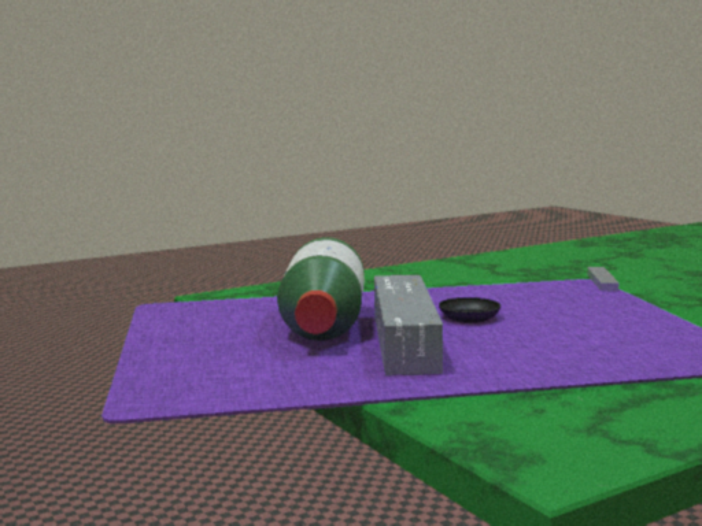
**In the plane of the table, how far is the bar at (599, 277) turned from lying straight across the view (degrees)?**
~85°

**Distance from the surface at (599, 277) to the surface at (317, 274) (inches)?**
~13.1 inches

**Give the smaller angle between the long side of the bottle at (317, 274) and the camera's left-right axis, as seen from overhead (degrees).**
~88°

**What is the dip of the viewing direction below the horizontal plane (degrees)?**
~11°

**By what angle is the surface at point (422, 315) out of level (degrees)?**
~0°

